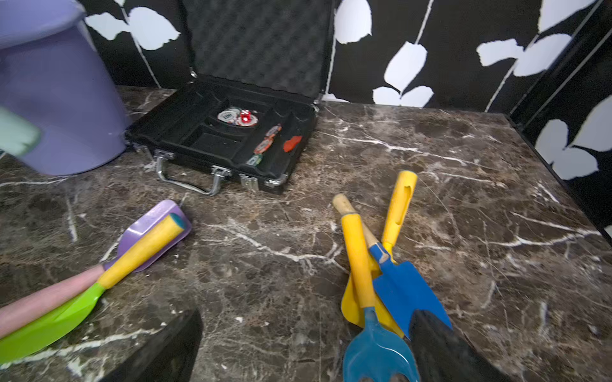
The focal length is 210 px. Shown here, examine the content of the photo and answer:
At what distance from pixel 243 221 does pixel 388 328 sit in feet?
0.712

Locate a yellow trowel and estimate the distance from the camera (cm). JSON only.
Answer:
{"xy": [398, 197], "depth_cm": 29.2}

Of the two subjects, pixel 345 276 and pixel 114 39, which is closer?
pixel 345 276

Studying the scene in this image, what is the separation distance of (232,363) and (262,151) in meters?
0.271

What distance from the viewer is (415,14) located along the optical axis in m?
0.414

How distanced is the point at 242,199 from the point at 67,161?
10.59 inches

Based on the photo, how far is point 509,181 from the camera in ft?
1.227

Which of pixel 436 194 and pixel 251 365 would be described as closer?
pixel 251 365

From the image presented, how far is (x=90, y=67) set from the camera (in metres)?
0.307

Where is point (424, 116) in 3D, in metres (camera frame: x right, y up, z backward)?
(0.274, 0.169, -0.485)

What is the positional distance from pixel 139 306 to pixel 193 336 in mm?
217

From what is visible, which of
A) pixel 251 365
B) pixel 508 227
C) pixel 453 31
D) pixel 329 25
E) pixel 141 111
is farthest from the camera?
pixel 141 111

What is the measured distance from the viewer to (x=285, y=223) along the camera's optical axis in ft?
1.019

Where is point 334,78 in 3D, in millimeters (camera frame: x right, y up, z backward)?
(75, 264, -512)

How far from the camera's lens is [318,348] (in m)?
0.224

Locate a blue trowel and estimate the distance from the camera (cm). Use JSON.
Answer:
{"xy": [404, 291], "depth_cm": 24.2}

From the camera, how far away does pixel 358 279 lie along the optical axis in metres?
0.238

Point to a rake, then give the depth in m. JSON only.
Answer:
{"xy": [378, 357], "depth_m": 0.208}

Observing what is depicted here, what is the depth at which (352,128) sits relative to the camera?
17.77 inches

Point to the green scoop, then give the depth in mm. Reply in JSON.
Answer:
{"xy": [49, 323], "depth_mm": 218}

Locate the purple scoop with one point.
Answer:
[148, 228]

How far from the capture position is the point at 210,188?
0.346 metres
